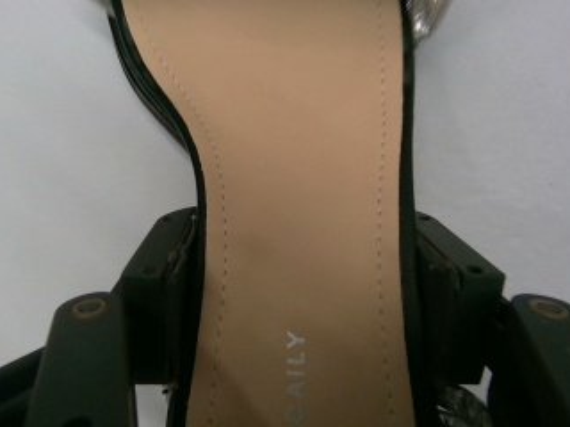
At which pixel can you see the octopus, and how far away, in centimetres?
I don't see any octopus in this image.
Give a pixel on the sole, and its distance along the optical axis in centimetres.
x=301, y=134, 8.1cm
